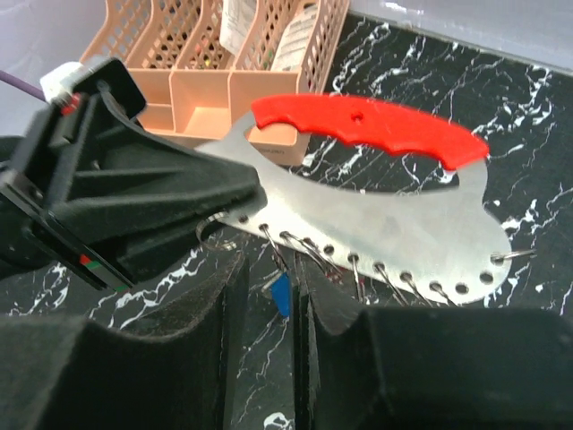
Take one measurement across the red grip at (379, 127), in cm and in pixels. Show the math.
Physical size ~ 11.5 cm
Edges: (256, 100), (488, 151)
Apparent size = sqrt((488 - 256)**2 + (151 - 100)**2) = 238 px
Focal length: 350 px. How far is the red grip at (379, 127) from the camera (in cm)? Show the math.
Distance = focal length * physical size / apparent size = 350 * 11.5 / 238 = 16.9 cm
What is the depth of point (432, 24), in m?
0.488
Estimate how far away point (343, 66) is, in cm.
49.0
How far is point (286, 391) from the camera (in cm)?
32.2
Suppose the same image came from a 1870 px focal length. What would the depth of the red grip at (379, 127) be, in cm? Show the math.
Distance = focal length * physical size / apparent size = 1870 * 11.5 / 238 = 90.4 cm
